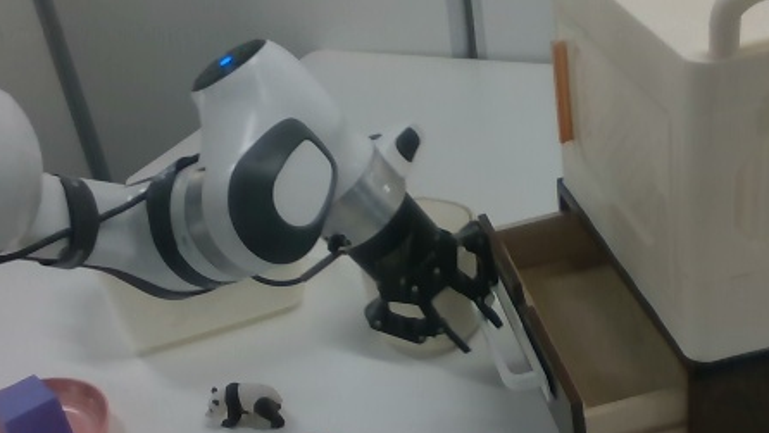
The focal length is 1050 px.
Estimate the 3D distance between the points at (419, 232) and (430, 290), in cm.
7.3
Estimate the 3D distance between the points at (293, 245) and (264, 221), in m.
0.032
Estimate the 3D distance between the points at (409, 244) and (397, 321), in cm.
9.8
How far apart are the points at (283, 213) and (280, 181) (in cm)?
2.2
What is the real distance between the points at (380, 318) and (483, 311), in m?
0.099
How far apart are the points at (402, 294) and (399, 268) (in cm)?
5.0
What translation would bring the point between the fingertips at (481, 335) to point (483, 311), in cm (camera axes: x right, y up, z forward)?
0.1, 2.4, -2.7
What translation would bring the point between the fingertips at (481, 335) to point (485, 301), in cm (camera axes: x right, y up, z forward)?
0.2, 3.3, -2.8
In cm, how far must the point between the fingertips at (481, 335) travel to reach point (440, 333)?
4.9
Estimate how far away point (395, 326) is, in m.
0.947
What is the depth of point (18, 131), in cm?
59.1
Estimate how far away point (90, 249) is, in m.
0.759
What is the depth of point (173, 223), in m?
0.766
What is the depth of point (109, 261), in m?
0.780
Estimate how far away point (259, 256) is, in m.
0.748
